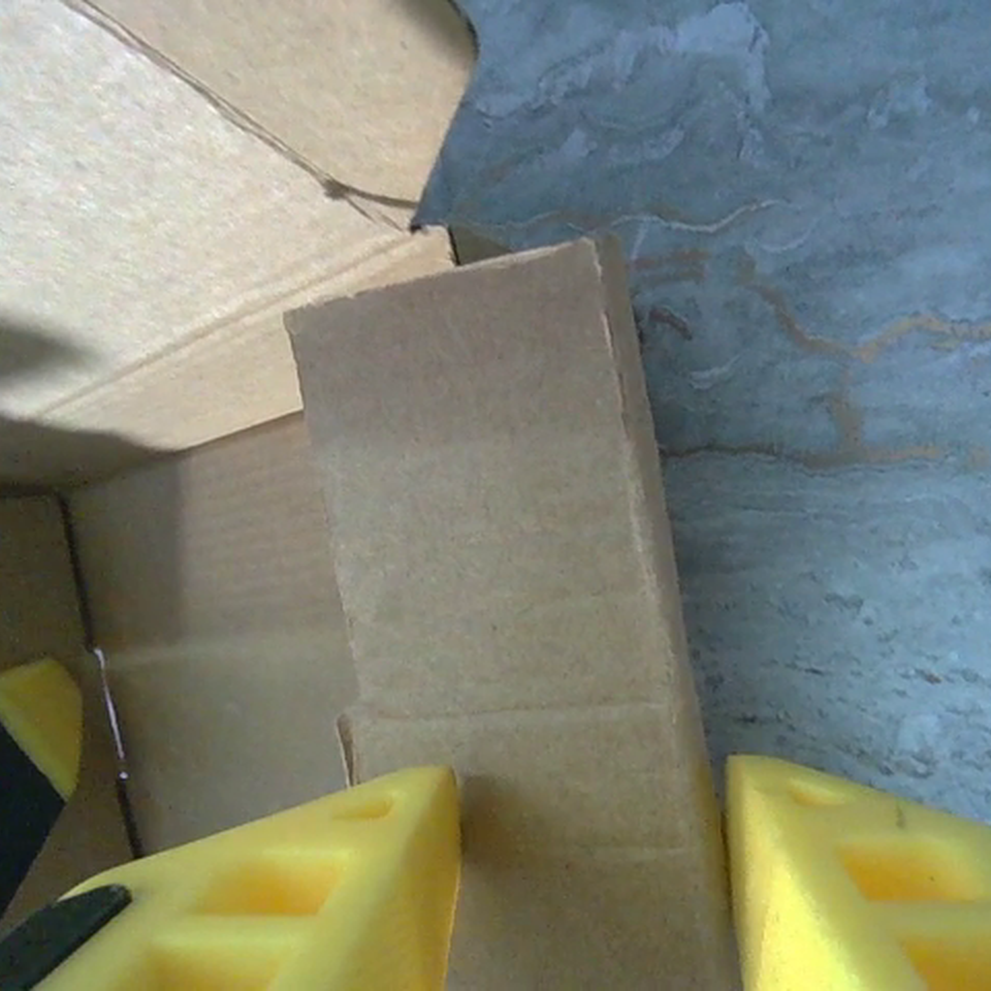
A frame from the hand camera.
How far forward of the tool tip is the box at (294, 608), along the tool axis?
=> Approx. 8.9 cm.
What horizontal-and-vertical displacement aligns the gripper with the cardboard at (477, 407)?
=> 1.3 cm left; 4.1 cm up.
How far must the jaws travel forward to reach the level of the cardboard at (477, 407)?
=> Approx. 1.9 cm.
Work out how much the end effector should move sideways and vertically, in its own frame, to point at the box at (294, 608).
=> 6.8 cm left; 3.1 cm down.
